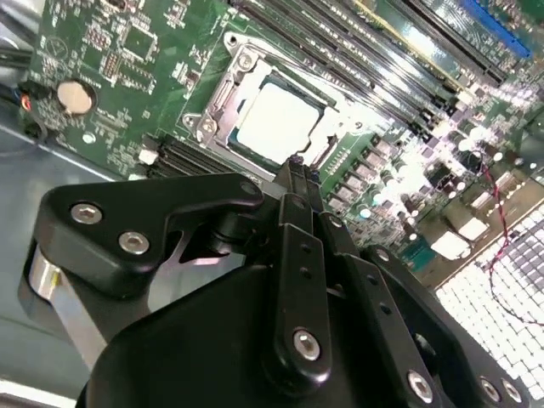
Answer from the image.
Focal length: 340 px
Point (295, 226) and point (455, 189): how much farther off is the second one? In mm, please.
Behind point (295, 226), at a greater camera distance, sits point (455, 189), by 135 mm.
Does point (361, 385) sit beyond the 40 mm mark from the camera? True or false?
true
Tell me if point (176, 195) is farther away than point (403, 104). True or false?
false
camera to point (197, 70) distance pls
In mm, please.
From where the picture was taken, point (197, 70) is about 202 mm away.
